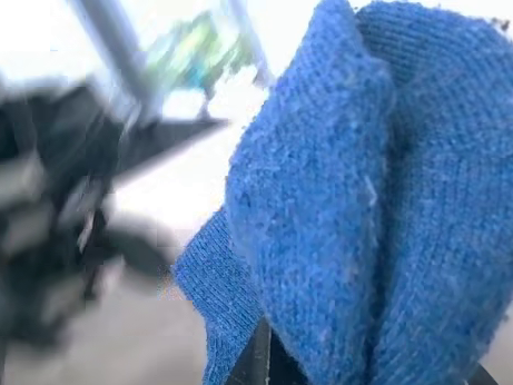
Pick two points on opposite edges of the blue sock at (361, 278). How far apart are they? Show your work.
Real size ≈ 4.4 cm
Opposite edges: (224, 208), (488, 343)
Size in the image = √((488 − 224)² + (343 − 208)²) = 297 px
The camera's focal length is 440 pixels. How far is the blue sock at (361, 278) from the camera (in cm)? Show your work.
Distance = focal length × real size ÷ size in the image = 440 × 4.4 ÷ 297 = 6.5 cm
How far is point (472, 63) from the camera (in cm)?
6.3
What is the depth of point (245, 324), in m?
0.104
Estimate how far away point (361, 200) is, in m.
0.059
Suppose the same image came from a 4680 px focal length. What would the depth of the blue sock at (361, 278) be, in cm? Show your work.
Distance = focal length × real size ÷ size in the image = 4680 × 4.4 ÷ 297 = 69.3 cm
